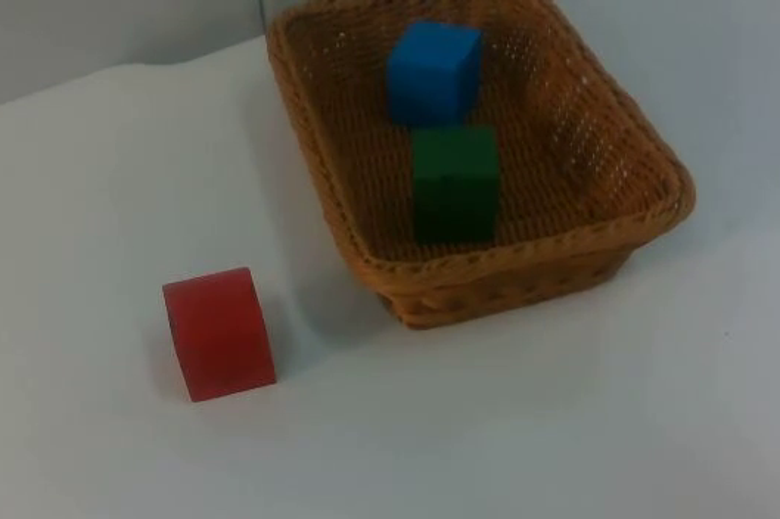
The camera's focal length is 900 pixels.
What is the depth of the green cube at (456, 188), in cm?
53.2
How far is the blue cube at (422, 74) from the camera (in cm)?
63.0
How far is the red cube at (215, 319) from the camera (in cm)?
49.5
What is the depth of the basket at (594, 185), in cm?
56.5
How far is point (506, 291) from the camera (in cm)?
50.5
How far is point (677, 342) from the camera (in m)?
0.508
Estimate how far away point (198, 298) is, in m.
0.489
